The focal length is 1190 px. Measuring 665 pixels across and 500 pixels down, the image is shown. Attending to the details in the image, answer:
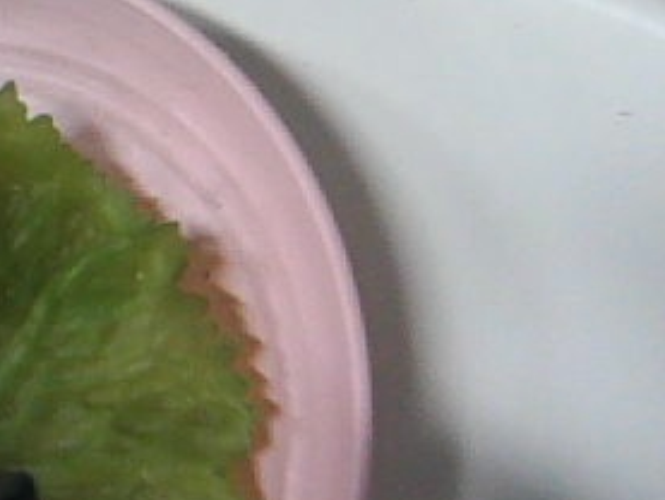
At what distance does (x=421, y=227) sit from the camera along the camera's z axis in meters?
0.231

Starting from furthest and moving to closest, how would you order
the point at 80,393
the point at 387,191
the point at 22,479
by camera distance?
the point at 387,191 > the point at 80,393 > the point at 22,479

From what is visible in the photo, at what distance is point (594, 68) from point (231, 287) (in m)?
0.082

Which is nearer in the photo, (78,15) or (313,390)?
(313,390)

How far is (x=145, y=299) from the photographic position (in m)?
0.213

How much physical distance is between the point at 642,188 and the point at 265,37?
83 millimetres

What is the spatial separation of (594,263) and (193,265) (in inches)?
3.01

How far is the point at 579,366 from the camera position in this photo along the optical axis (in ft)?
0.718

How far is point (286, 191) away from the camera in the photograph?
220 millimetres

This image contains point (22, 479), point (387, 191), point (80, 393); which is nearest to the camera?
point (22, 479)

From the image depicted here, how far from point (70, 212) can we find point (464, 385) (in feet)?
0.262

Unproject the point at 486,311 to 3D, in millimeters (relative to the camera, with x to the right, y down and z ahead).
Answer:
(29, 12, 225)

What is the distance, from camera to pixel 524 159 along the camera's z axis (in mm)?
230

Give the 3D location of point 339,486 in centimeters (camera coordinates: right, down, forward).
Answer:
(0.1, 4.1, 20.7)

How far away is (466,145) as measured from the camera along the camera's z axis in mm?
233

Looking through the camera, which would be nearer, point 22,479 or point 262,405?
point 22,479

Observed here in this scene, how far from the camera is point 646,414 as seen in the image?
0.703 ft

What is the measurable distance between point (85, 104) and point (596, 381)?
0.116m

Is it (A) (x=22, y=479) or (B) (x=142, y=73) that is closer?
(A) (x=22, y=479)

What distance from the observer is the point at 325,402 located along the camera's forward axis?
0.213 metres

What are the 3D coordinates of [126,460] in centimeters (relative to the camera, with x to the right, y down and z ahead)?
(-3.6, 3.7, 21.0)

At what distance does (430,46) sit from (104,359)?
9.0cm

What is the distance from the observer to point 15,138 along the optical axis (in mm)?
223
